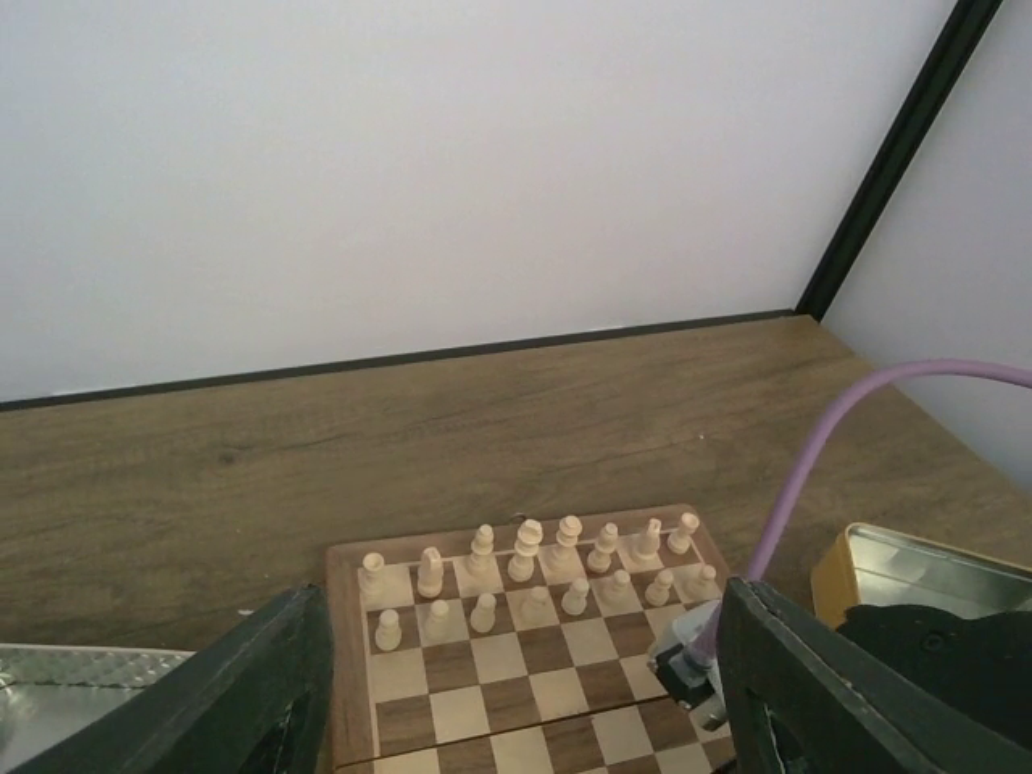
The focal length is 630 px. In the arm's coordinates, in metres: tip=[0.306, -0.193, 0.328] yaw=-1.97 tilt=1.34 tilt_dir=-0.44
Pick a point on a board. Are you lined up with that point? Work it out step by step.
Board: at (416, 702)
Spot straight below the gripper: below the image
Gap right in the image ≈ -0.014 m
Gap up in the image ≈ 0.121 m
Image right, in the arm's axes = (cos(yaw), sin(yaw)) = (cos(-1.97), sin(-1.97)) = (-0.389, -0.921)
Image up, in the arm's axes = (-sin(yaw), cos(yaw)) = (0.921, -0.389)
Move = gap right × image right + gap up × image up = -0.014 × (-0.389, -0.921) + 0.121 × (0.921, -0.389) = (0.117, -0.034) m
New position = tip + move = (0.306, -0.193) + (0.117, -0.034) = (0.423, -0.227) m
Length of the move = √(0.117² + (-0.034)²) = 0.122 m
Lined up (within 0.02 m)? 0.122 ≥ 0.02, so no
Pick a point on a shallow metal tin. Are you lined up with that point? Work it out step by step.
Shallow metal tin: at (55, 689)
Spot straight below the gripper: below the image
Gap right in the image ≈ -0.219 m
Gap up in the image ≈ 0.121 m
Image right, in the arm's axes = (cos(yaw), sin(yaw)) = (cos(-1.97), sin(-1.97)) = (-0.389, -0.921)
Image up, in the arm's axes = (-sin(yaw), cos(yaw)) = (0.921, -0.389)
Move = gap right × image right + gap up × image up = -0.219 × (-0.389, -0.921) + 0.121 × (0.921, -0.389) = (0.197, 0.155) m
New position = tip + move = (0.306, -0.193) + (0.197, 0.155) = (0.503, -0.038) m
Length of the move = √(0.197² + 0.155²) = 0.251 m
Lined up (within 0.02 m)? 0.251 ≥ 0.02, so no
